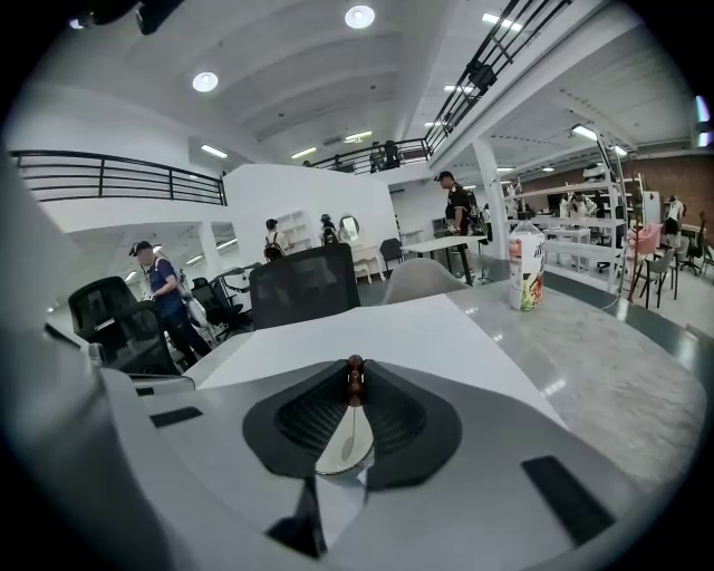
[request] Tell me how far into the scene point 247,364 sits, measured from the camera.
[reply] 39 cm
[request] What's the length of the vector from point 428,220 to point 514,263?
[reply] 532 cm
[request] What's the straight distance from point 425,141 over to point 485,164?
[reply] 268 cm
[request] What is the distance between the camera and point 418,229?
[reply] 497 cm
